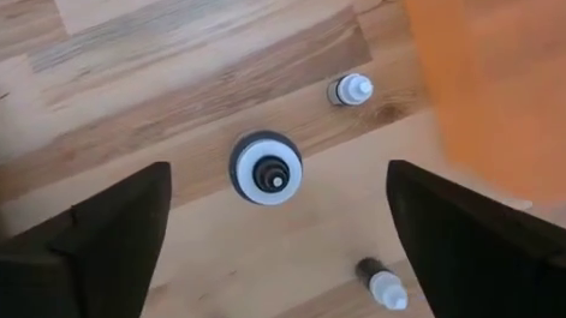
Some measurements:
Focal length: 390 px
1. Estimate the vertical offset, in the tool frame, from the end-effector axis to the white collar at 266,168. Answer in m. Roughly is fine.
down by 0.02 meters
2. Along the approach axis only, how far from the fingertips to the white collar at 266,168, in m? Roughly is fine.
0.05 meters
